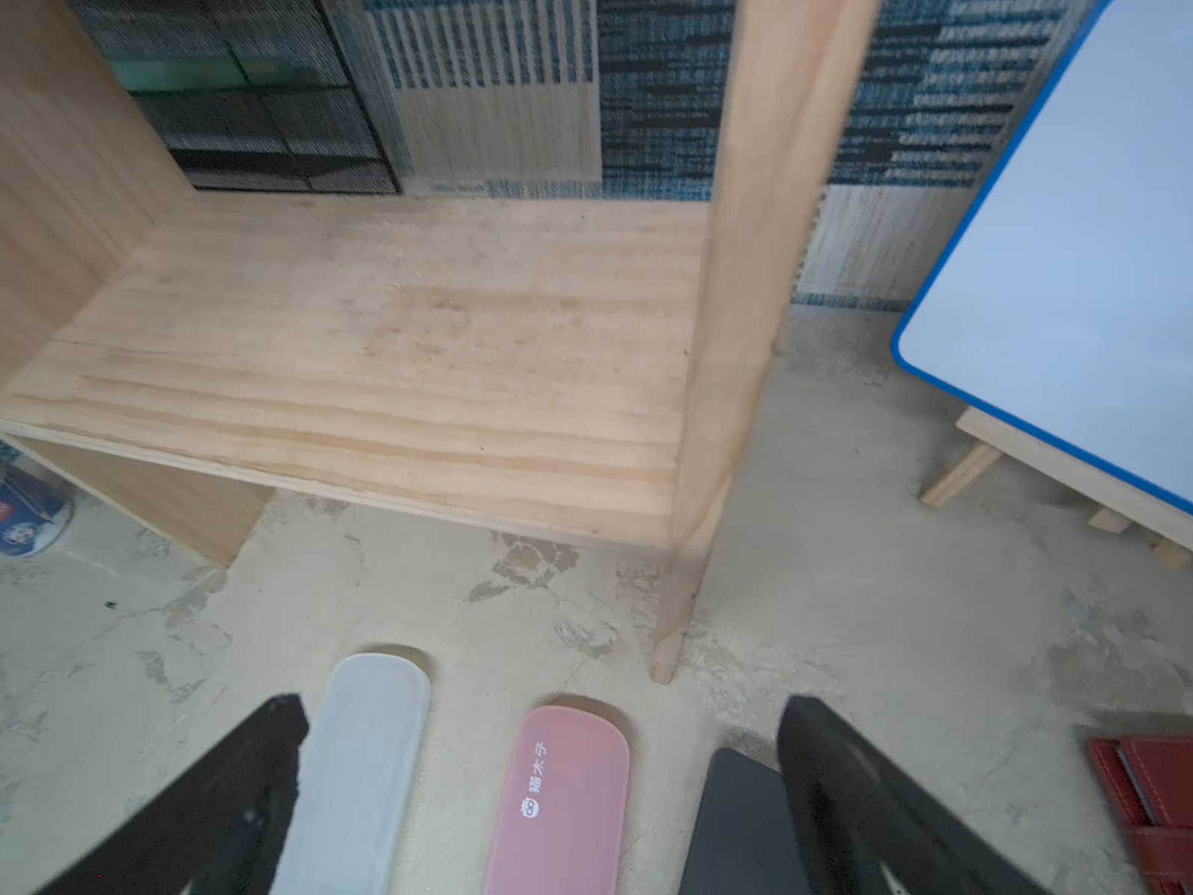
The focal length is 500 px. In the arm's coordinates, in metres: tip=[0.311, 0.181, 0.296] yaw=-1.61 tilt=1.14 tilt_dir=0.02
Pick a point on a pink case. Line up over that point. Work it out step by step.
Pink case: at (567, 781)
Where the gripper would land: (602, 832)
Gap right in the picture ≈ -0.021 m
Gap up in the picture ≈ 0.025 m
Picture right, in the arm's axes = (cos(yaw), sin(yaw)) = (cos(-1.61), sin(-1.61)) = (-0.039, -0.999)
Picture up, in the arm's axes = (-sin(yaw), cos(yaw)) = (0.999, -0.039)
Move = gap right * picture right + gap up * picture up = -0.021 * (-0.039, -0.999) + 0.025 * (0.999, -0.039) = (0.026, 0.020) m
Goal = tip + move = (0.311, 0.181) + (0.026, 0.020) = (0.337, 0.201) m
Distance to move = sqrt(0.026^2 + 0.020^2) = 0.033 m
Already lined up (within 0.02 m)? 0.033 >= 0.02, so no
